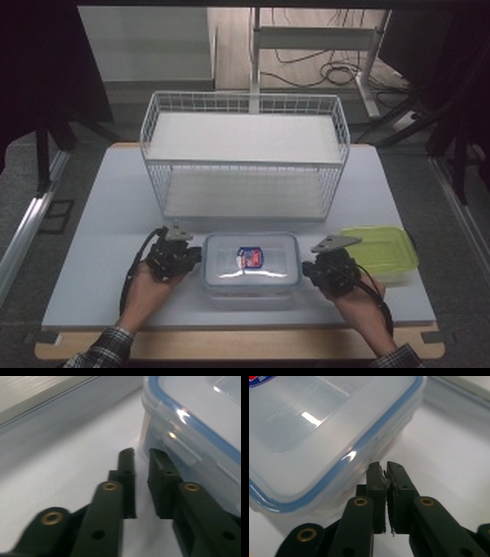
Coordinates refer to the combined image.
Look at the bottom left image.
Point column 23, row 463 lies at roughly 133 mm from the camera.
Looking at point column 194, row 508 and point column 32, row 496, the one further back is point column 32, row 496.
The camera sees point column 57, row 438 at a depth of 144 mm.
Of point column 23, row 429 and point column 160, row 484, the one nearer the lens is point column 160, row 484.
Relative to the camera, point column 81, row 462 sits at a depth of 135 mm.
